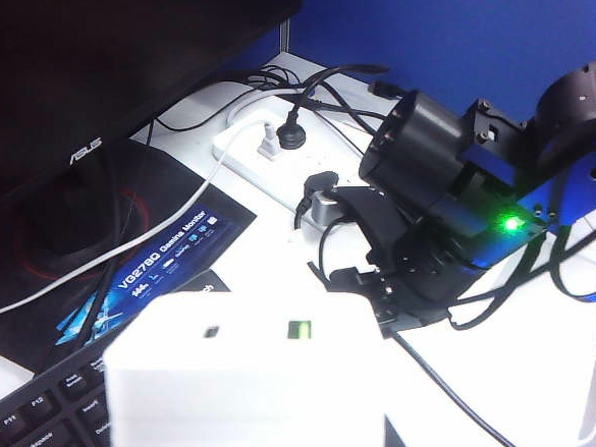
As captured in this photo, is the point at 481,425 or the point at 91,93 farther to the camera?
the point at 481,425

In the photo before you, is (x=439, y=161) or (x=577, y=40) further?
(x=577, y=40)

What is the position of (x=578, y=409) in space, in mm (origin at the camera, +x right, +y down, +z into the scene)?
(250, 166, 408)

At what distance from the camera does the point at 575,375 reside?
0.429 metres

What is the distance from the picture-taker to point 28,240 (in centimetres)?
43.8

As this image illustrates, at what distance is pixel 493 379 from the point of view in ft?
1.355

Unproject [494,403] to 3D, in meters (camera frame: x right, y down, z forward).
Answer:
(0.170, 0.156, 0.398)

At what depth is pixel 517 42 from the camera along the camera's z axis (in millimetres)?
614

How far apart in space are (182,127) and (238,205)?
0.157 meters

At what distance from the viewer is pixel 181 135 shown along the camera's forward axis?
0.576 metres

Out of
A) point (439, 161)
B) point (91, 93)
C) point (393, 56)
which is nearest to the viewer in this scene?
point (439, 161)

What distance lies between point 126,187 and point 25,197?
17.4cm

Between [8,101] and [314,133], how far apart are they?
374mm

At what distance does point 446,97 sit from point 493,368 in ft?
1.463

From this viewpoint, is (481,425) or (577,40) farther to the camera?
(577,40)

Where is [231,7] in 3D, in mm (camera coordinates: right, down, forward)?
(-58, -189, 410)

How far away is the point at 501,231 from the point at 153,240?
1.054ft

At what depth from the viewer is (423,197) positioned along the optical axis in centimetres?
25.8

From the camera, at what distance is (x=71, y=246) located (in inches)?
16.80

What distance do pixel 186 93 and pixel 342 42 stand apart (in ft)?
0.921

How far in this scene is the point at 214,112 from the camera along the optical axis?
0.608 meters

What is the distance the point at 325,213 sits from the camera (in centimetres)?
36.3

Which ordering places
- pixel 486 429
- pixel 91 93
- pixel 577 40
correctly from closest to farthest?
1. pixel 91 93
2. pixel 486 429
3. pixel 577 40
